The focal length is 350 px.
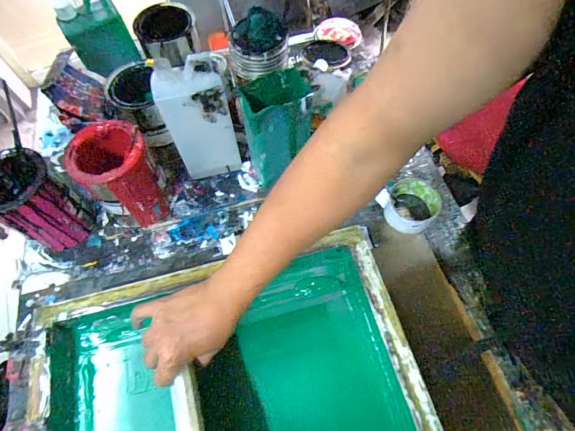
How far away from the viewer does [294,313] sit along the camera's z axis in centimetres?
53.2

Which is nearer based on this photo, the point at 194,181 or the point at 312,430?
the point at 312,430

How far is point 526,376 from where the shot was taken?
1.560ft

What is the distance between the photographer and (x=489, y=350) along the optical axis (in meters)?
0.503

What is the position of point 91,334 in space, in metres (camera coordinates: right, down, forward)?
(-0.293, 0.178, 0.516)

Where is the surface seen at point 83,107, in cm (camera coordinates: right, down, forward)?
(-31.6, -16.8, 53.4)

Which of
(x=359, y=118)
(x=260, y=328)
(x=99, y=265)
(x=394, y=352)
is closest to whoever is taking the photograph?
(x=359, y=118)

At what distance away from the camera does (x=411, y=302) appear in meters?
0.562

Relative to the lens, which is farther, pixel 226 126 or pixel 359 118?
pixel 226 126

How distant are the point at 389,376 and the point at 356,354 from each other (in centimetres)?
5.5

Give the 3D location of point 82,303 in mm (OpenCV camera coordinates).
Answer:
(-301, 129, 505)

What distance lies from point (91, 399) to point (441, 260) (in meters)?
0.569

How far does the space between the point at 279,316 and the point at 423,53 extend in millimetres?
401

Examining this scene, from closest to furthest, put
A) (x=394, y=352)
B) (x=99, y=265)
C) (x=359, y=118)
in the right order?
(x=359, y=118) < (x=394, y=352) < (x=99, y=265)

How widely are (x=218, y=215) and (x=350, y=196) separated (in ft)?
1.051

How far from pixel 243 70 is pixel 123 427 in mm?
582

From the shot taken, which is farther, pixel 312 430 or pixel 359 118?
pixel 312 430

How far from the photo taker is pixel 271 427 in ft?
1.518

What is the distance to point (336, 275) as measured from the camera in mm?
556

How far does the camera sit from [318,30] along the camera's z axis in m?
0.806

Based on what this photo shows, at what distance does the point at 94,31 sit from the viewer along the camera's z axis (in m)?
0.554

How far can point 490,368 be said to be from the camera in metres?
0.497

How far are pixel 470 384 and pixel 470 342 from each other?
58 millimetres
